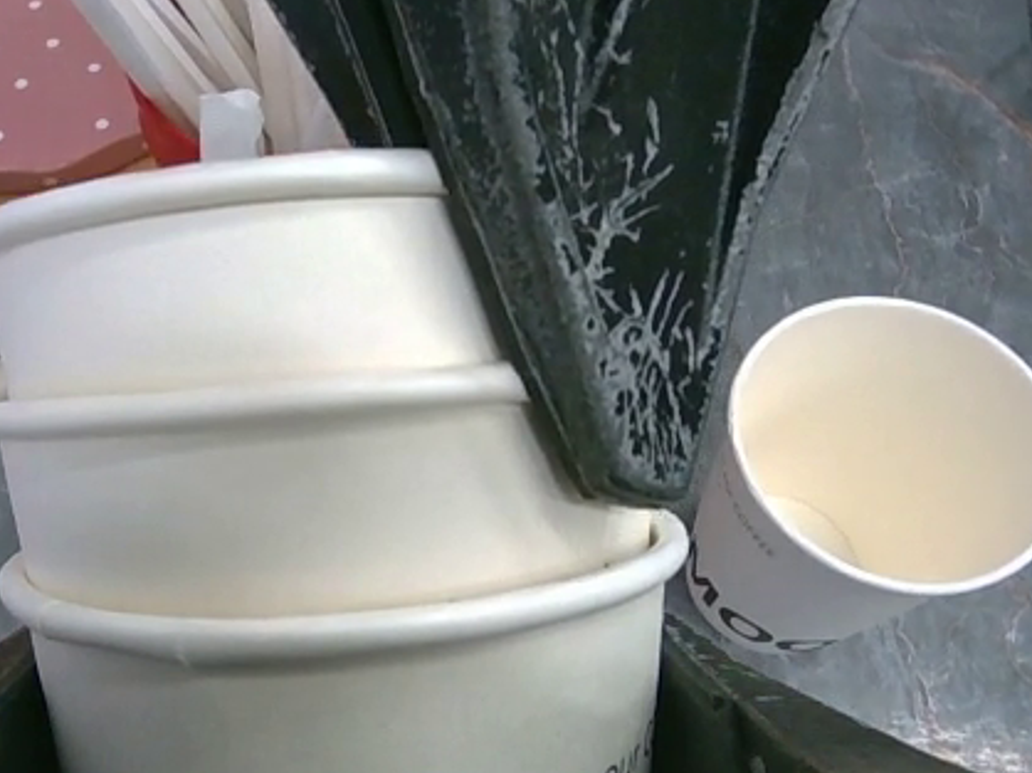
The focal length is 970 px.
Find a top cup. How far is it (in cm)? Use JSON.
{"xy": [317, 265], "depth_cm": 8.0}
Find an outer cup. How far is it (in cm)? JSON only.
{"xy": [892, 475], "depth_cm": 30.5}
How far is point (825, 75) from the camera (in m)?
0.459
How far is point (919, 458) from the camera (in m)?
0.294
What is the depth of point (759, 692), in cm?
10.4
